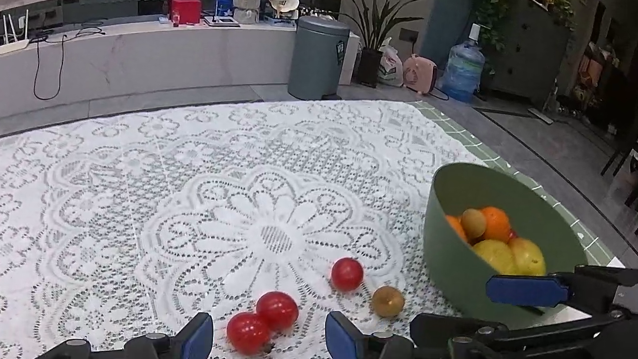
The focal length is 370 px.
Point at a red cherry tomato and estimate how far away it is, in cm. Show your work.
Pixel: (276, 307)
Edges: (264, 294), (292, 324)
Size in pixels = √((292 - 264)² + (324 - 294)²) = 41 px
Physical size ≈ 3.1 cm
Depth = focal length × physical size / size in pixels = 370 × 3.1 / 41 = 28.0 cm
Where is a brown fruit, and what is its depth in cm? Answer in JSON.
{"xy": [387, 300], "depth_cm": 28.5}
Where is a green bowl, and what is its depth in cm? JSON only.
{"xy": [460, 274], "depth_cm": 27.1}
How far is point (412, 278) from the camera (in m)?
0.335
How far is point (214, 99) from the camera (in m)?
1.588
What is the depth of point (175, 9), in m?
1.469
